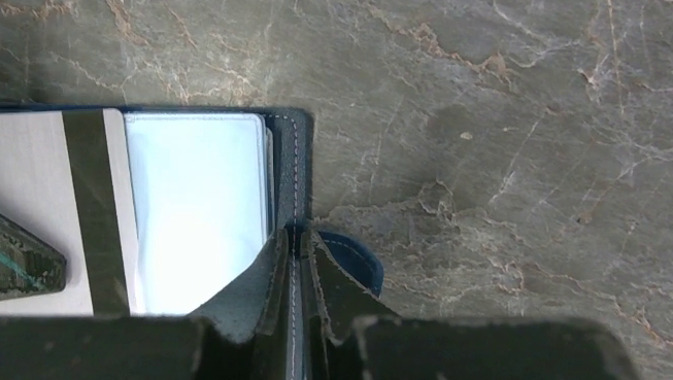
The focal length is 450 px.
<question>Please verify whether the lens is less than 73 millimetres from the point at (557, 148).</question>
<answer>nope</answer>
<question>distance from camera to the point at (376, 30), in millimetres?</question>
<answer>about 141 millimetres</answer>
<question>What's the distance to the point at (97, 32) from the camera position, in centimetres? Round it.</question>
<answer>about 15 centimetres</answer>
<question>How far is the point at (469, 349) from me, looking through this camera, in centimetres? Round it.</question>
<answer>about 3 centimetres</answer>
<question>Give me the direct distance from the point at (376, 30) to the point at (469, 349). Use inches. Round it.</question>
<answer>about 5 inches</answer>
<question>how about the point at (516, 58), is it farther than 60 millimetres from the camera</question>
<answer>yep</answer>
